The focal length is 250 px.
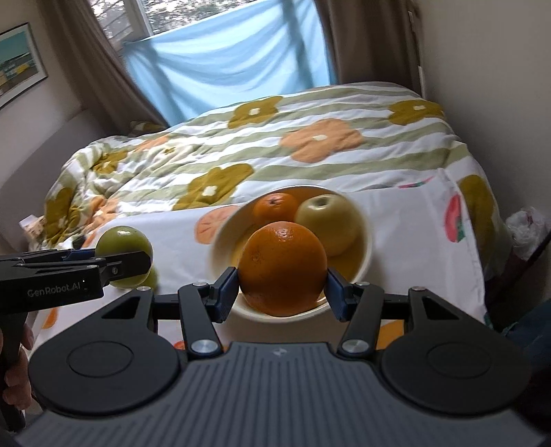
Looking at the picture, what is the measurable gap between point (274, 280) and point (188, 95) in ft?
5.76

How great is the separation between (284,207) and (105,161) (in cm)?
137.6

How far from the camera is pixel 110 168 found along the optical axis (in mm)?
1142

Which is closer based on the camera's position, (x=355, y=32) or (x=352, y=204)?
(x=352, y=204)

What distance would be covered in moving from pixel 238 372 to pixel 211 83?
1734 millimetres

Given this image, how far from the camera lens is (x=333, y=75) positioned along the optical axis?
1.35 meters

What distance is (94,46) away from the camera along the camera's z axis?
3.583 ft

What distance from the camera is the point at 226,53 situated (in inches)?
53.23

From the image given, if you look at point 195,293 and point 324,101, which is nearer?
point 195,293

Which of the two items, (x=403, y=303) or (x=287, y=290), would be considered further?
(x=287, y=290)

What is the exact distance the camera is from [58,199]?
0.87m

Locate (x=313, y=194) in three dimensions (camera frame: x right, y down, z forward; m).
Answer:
(0.049, -0.022, 0.350)

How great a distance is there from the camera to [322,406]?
0.04m

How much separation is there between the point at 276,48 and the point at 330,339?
5.098 ft

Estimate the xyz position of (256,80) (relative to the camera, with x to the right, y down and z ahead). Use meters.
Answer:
(-0.139, -0.822, 1.467)

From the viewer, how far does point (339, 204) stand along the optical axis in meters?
0.28

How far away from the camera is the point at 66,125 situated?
1.19 metres

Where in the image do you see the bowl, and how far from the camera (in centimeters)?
(365, 254), 25.7 centimeters
